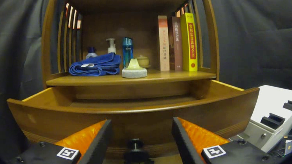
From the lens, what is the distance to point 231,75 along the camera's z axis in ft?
3.833

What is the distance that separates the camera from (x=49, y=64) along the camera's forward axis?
335 mm

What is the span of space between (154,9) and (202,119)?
69.9 centimetres

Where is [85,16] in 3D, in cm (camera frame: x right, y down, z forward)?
(-36.2, -44.4, 61.5)

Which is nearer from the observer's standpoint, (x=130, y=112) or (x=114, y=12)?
(x=130, y=112)

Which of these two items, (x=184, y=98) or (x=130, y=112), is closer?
(x=130, y=112)

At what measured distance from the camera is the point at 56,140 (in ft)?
0.551

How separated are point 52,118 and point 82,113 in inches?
2.47

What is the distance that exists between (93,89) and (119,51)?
310mm

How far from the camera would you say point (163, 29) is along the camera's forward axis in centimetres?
52.2

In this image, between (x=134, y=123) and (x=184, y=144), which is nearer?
(x=184, y=144)

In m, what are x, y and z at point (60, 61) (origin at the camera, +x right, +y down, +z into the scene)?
(-0.331, -0.082, 0.410)

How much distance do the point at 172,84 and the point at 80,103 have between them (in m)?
0.383

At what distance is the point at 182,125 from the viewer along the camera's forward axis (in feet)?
0.421

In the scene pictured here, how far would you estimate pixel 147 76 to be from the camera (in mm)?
405

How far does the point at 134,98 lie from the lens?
1.718 ft

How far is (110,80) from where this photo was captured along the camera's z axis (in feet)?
1.165
